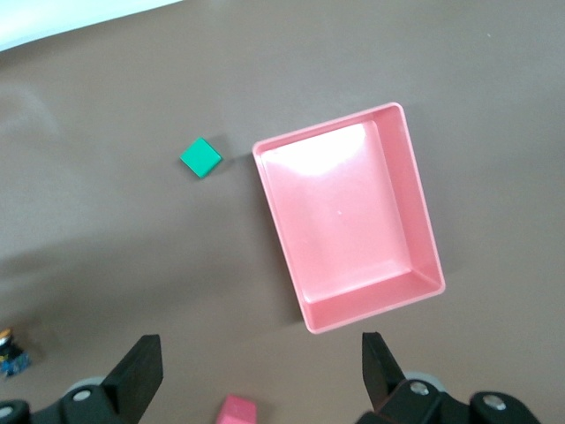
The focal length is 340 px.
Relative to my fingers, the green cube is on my left.
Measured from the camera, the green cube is 0.557 m away.
